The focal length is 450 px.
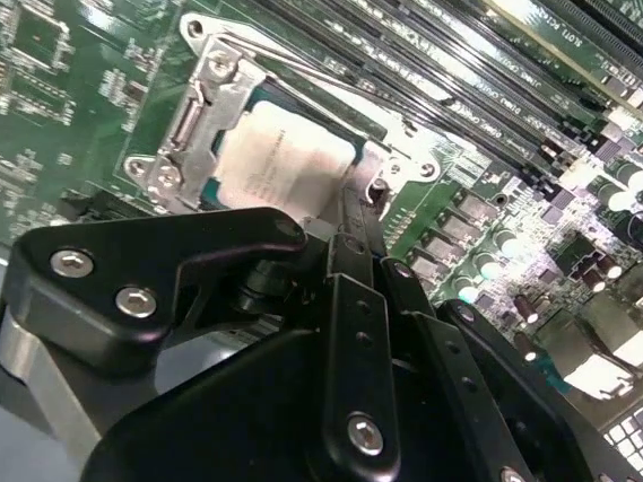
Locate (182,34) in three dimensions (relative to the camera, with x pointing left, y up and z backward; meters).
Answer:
(0.046, 0.069, -0.147)

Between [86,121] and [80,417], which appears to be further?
[86,121]

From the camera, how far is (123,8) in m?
0.143

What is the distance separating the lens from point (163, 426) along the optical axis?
0.060 metres

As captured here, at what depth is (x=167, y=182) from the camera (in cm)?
16.7

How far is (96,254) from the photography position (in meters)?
0.077

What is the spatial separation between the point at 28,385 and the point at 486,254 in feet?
0.529

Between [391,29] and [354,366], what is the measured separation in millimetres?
113

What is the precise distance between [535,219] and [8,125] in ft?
0.671

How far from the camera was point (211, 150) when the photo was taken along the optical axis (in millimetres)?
159

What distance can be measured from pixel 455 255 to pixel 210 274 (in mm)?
119

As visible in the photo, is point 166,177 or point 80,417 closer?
point 80,417

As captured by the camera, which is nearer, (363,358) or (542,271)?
(363,358)

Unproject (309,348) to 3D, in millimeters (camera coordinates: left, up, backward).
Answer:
(2, -21, -88)

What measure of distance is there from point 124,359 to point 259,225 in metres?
0.050

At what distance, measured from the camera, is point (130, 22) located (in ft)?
0.477

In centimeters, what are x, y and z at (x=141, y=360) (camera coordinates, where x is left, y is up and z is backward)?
(2.9, -1.9, -7.1)

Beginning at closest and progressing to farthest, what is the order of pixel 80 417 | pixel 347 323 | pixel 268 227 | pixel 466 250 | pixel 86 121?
pixel 80 417, pixel 347 323, pixel 268 227, pixel 86 121, pixel 466 250

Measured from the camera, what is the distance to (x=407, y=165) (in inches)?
6.52

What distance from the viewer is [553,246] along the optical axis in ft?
0.603

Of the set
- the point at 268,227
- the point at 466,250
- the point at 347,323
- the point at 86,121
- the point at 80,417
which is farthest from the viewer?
the point at 466,250

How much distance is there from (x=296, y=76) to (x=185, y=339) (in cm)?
9.5

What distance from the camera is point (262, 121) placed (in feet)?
0.500
